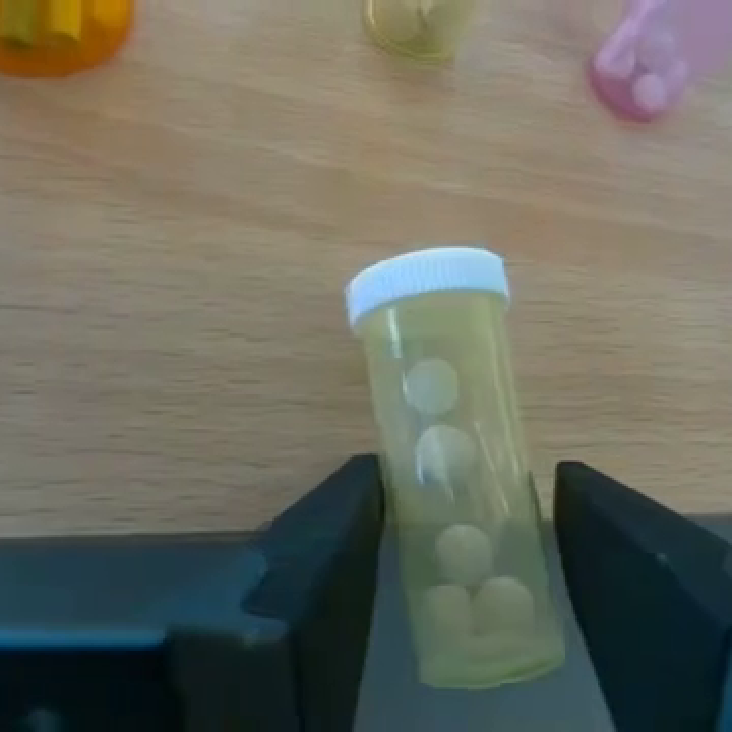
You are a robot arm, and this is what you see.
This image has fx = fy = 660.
Q: Which direction, right or left, do you sweep the orange bottle at (17, 37) to get it closer to the gripper, as the camera sees it?
A: right
Q: Counting objects from the left edge of the photo, would the orange bottle at (17, 37) be counted before the yellow-green medicine bottle at (432, 295)?
A: yes
